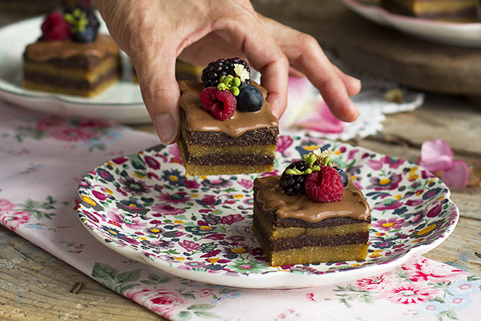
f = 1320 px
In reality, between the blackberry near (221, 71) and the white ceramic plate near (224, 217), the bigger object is the white ceramic plate.
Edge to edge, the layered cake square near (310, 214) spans 5.2 cm.
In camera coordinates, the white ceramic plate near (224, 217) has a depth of 66.7 cm.
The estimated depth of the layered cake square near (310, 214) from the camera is 61.2 cm.
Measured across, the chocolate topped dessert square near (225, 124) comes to 4.7 cm.
